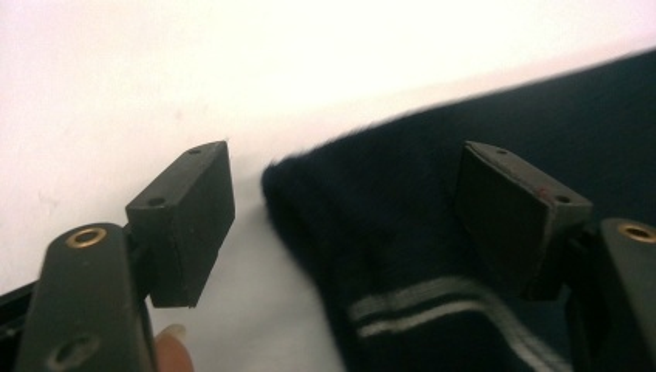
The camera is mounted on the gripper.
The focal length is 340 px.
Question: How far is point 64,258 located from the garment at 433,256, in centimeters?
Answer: 10.6

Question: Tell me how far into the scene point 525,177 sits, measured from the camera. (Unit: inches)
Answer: 3.3

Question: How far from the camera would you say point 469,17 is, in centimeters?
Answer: 18.9

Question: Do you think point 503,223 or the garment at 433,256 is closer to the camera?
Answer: point 503,223

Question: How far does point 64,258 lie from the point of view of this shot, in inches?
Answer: 2.4

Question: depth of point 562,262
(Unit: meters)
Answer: 0.076

